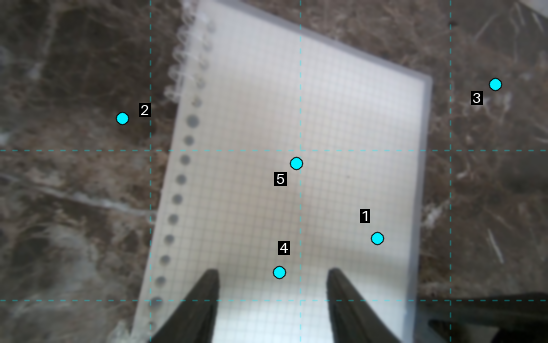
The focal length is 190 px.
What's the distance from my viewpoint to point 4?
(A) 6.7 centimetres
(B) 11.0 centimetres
B
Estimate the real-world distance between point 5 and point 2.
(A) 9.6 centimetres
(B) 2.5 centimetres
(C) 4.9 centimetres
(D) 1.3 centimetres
A
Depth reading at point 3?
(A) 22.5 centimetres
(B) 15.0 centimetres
B
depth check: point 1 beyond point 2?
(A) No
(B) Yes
B
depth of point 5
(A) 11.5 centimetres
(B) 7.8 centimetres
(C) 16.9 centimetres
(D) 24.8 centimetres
A
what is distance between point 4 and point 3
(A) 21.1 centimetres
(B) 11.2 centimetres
A
